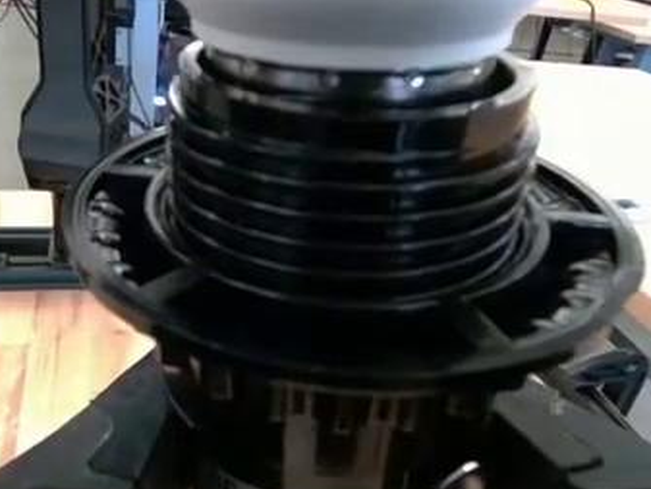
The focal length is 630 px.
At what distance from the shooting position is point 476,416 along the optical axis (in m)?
0.069

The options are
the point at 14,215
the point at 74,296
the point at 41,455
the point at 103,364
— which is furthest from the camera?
the point at 14,215

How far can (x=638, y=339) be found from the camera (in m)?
0.530

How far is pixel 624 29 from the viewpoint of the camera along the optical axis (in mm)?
1995

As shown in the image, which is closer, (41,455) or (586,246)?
(41,455)

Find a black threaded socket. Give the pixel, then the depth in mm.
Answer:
(352, 209), 62 mm

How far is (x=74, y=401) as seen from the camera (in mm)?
407

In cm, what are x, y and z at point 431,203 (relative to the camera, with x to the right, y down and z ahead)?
(1.0, -0.4, 6.3)

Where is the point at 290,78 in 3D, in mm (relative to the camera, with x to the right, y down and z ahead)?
(-4, -16, 61)

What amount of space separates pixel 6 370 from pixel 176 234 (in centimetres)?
41.4

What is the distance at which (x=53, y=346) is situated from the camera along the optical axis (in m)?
0.445

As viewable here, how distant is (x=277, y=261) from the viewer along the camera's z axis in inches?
2.53

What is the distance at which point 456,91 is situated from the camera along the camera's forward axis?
0.063 m

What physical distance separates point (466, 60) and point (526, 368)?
0.099 feet

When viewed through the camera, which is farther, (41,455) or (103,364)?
(103,364)

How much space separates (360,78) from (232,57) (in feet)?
0.044

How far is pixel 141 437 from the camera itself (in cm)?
6.2
